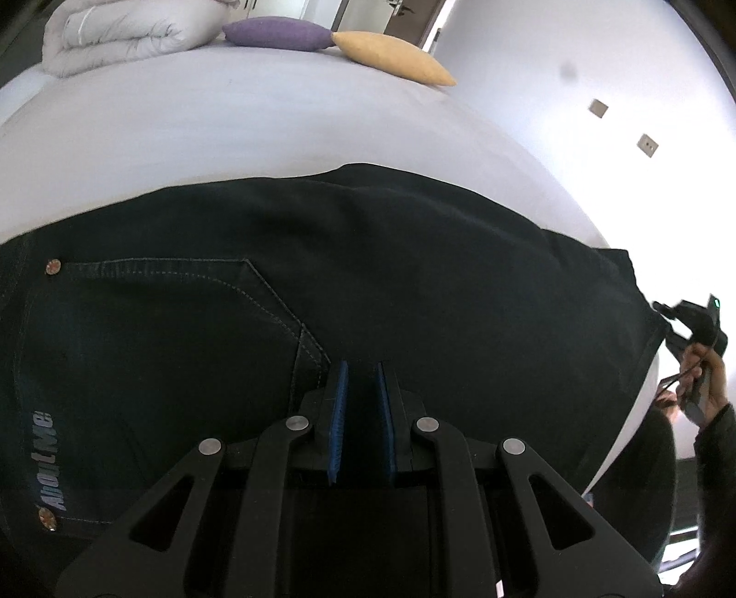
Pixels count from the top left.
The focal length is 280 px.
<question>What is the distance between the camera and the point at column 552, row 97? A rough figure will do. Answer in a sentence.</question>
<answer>I'd estimate 1033 mm.</answer>
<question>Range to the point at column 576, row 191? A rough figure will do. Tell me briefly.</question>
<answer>1050 mm or so.</answer>
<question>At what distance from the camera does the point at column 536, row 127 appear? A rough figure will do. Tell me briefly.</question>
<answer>Close to 1200 mm.</answer>
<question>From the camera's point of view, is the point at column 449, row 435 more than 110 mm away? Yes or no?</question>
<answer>no</answer>
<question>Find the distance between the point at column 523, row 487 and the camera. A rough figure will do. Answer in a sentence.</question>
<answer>It's about 52 mm away.</answer>
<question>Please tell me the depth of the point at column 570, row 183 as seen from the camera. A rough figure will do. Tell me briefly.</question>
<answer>Looks like 1075 mm.</answer>
